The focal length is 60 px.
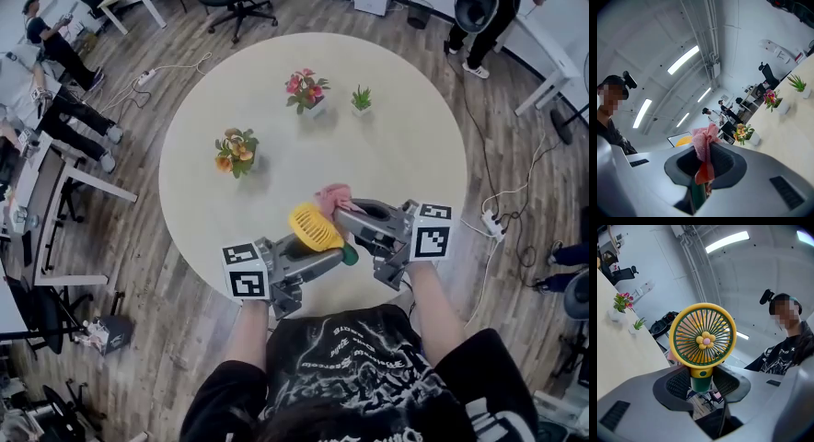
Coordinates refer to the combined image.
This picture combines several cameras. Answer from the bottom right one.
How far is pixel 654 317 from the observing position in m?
2.01

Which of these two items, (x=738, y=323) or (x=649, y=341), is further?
(x=738, y=323)

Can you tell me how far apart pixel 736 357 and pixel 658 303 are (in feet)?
15.81

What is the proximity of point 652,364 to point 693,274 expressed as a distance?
9.963ft

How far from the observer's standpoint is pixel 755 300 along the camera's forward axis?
206.8 cm

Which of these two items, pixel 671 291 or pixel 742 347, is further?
pixel 742 347

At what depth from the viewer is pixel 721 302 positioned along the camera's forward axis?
340.1 cm

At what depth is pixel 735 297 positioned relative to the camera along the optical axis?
2.64m

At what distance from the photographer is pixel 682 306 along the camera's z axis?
267.9cm

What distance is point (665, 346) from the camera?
106.40 inches

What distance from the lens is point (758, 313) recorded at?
232.3cm

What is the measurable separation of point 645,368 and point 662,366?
0.561ft

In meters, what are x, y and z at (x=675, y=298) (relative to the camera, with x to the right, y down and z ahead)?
(-1.222, -1.443, 2.310)

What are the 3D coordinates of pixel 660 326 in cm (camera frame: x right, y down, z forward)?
(-144.2, -22.3, 175.6)

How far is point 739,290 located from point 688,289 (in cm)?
222.9

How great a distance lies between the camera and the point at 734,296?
265.5 cm

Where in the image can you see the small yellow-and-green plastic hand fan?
[703,340]

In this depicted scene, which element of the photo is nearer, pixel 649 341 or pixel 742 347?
pixel 649 341
